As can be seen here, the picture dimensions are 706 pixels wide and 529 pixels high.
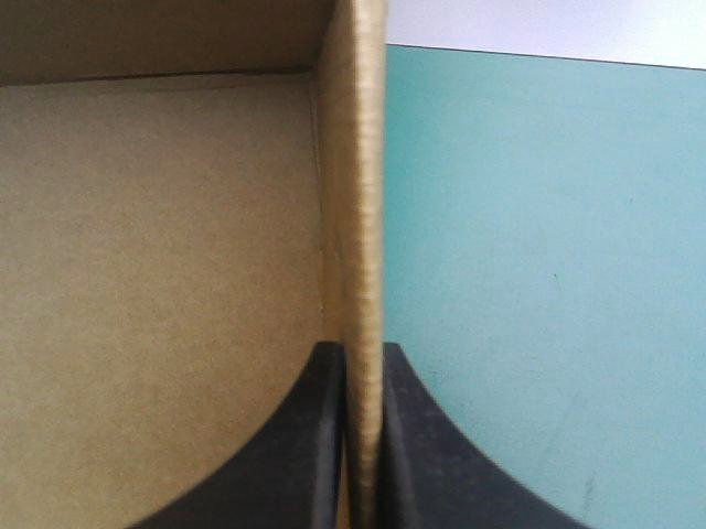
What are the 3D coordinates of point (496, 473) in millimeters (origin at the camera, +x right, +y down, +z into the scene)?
(19, 31, 73)

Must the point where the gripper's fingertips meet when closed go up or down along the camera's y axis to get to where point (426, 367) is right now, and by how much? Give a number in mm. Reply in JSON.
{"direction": "down", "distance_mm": 63}

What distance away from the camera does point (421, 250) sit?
0.446m

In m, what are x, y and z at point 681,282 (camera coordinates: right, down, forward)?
(0.237, 0.031, 0.395)

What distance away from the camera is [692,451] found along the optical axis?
1.145 feet

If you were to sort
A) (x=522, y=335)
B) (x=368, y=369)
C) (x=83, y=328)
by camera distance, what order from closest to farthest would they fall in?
1. (x=368, y=369)
2. (x=83, y=328)
3. (x=522, y=335)

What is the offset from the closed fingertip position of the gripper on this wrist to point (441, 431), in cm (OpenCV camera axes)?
(1.2, -0.3, -3.9)

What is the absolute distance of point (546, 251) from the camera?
42.5cm

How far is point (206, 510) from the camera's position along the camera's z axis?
0.061m

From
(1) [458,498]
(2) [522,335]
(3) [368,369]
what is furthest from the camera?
(2) [522,335]

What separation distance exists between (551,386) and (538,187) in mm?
161

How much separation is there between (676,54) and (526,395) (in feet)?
1.112

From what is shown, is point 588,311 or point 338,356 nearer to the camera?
point 338,356

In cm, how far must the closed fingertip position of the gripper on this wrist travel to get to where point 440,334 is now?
29.9

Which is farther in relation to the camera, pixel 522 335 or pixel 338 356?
pixel 522 335

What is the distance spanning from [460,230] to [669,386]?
0.180 m

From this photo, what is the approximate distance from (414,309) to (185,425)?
26.0 centimetres

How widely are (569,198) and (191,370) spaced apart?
0.351 meters

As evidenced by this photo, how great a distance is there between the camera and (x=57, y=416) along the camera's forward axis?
0.616 feet

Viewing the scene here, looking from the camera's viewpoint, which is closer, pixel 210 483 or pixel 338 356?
pixel 210 483

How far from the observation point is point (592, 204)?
17.12 inches

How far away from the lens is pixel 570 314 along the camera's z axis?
0.400 m

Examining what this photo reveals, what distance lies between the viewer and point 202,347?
18.7 cm

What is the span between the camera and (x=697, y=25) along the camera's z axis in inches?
19.54

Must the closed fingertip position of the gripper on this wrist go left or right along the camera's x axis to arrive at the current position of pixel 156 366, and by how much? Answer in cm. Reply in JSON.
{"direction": "left", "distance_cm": 6.8}

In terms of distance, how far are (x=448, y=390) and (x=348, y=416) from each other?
0.305 meters

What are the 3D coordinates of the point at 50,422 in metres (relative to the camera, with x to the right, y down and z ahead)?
(-0.103, 0.063, 0.188)
